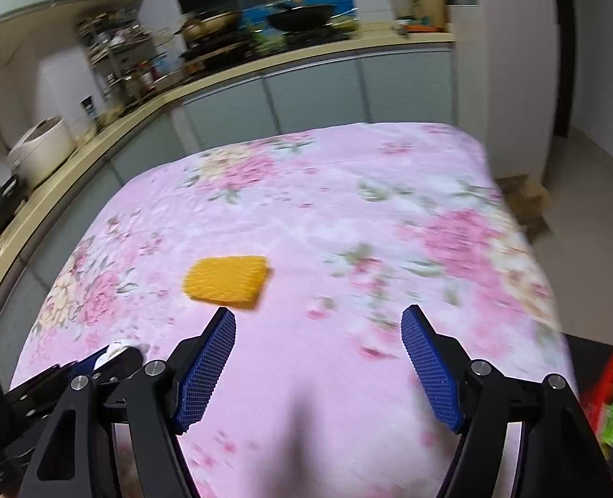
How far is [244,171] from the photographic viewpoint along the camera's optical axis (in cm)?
39.6

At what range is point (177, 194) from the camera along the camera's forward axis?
406mm

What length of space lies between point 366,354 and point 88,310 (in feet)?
1.103

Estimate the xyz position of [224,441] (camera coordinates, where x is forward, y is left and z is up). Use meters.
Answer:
(0.158, 0.058, -0.132)

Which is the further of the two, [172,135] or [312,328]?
[172,135]

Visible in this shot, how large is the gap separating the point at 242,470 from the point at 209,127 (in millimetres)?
1200

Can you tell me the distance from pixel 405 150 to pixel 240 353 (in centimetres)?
31.1

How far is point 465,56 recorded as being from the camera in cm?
71.6

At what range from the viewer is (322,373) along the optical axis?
0.592ft

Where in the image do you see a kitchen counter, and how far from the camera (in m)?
(228, 75), 0.926 m

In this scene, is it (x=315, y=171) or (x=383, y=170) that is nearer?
(x=383, y=170)

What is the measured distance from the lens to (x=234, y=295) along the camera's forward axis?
0.745 ft

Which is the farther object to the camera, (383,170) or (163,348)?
(383,170)

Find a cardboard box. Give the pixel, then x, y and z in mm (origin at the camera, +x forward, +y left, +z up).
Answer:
(525, 200), at (795, -786, 169)

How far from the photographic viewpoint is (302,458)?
0.141m

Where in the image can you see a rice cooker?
(41,158)

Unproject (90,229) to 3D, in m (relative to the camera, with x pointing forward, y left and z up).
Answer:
(0.425, 0.408, 0.032)

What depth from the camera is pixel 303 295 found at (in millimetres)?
230

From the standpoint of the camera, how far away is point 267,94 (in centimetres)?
98.0

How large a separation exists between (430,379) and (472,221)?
0.200m
